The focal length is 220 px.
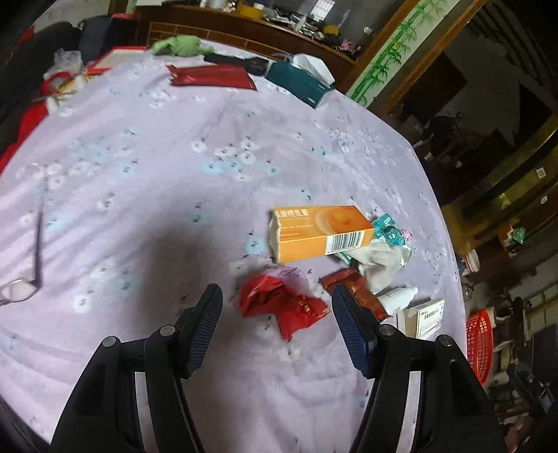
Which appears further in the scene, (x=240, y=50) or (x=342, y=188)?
(x=240, y=50)

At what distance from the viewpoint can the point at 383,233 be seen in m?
0.270

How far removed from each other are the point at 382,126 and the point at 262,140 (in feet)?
1.687

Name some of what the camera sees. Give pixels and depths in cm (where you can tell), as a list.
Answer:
- white medicine box (427,317): 22.5 cm
- teal tissue box (303,82): 38.0 cm
- orange box (317,232): 20.0 cm
- green cloth (178,45)
- white bottle (397,296): 22.1 cm
- grey-white wad (379,258): 21.0 cm

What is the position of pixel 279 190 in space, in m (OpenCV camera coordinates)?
(0.002, -0.050, 0.256)

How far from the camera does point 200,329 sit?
7.9cm

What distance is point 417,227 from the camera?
369 mm

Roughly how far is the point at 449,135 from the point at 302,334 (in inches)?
129.33

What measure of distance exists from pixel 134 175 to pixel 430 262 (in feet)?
1.603

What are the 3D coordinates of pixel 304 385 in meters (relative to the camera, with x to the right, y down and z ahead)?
(0.025, 0.142, 0.161)

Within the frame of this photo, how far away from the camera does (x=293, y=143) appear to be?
12.34 inches

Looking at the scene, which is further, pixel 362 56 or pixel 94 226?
pixel 362 56

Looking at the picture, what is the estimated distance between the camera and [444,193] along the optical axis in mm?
2092

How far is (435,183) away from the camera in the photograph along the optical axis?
2.208 metres

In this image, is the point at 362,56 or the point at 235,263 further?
the point at 362,56

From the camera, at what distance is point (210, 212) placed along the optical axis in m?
0.206

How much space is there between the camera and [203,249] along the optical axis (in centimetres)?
18.7

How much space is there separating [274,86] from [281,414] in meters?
0.548
